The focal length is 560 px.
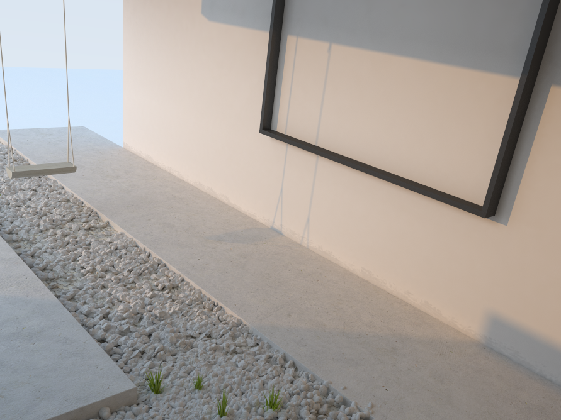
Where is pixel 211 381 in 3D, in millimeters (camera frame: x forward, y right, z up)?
(2620, -332, -828)

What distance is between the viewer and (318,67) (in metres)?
3.93

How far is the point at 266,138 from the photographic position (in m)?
4.47

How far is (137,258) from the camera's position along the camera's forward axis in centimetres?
383

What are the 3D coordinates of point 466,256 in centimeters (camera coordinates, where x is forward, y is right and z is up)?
(324, 109, -27)

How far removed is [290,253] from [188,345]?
1.42 m

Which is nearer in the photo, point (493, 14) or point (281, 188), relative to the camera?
point (493, 14)

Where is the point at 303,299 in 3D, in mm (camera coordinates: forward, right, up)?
(3484, 148, -567)

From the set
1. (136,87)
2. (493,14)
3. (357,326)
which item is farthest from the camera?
(136,87)

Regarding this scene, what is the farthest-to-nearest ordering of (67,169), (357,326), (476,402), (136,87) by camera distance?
(136,87)
(67,169)
(357,326)
(476,402)

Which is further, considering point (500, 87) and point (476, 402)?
point (500, 87)

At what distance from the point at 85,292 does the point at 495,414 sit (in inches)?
93.8

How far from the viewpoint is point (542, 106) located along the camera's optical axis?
2836 millimetres

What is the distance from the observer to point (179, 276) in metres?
3.63

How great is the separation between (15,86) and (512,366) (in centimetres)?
1261

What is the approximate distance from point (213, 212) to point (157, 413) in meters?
2.56

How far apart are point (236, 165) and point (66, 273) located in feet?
5.87

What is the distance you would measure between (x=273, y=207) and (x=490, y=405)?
7.74ft

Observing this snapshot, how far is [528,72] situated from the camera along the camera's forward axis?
2.77 m

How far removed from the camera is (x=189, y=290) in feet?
11.4

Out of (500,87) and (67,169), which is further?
(67,169)

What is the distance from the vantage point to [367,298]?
3.60 meters

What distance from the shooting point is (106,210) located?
14.8 feet
